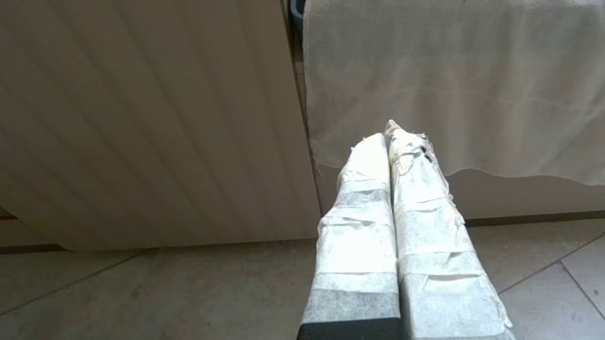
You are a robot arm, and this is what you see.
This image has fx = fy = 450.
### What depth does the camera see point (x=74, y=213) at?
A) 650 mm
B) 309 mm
A) 650 mm

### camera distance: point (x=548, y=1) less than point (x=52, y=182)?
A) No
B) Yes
B) Yes

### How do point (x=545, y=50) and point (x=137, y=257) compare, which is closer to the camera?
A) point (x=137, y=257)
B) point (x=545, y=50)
B) point (x=545, y=50)

